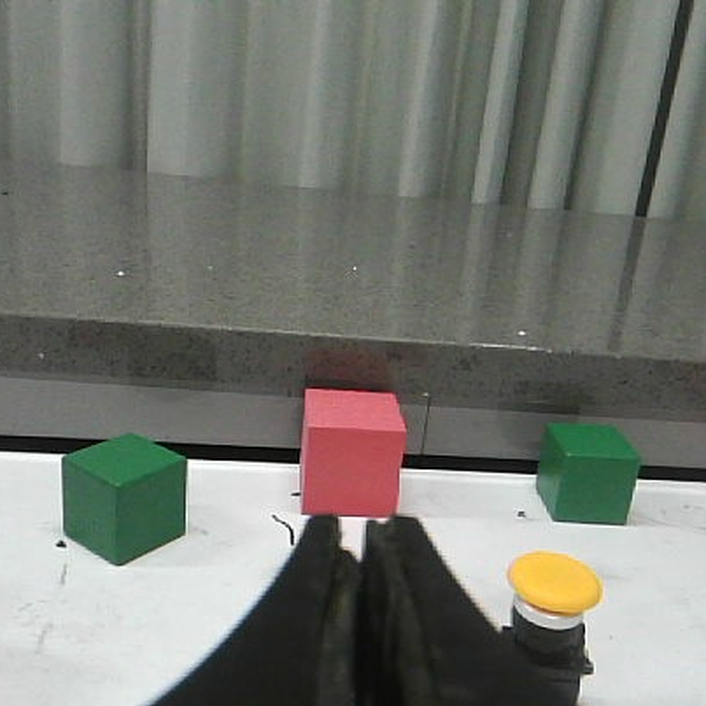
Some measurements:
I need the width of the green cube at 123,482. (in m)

~0.064 m

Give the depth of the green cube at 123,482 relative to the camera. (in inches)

~17.6 in

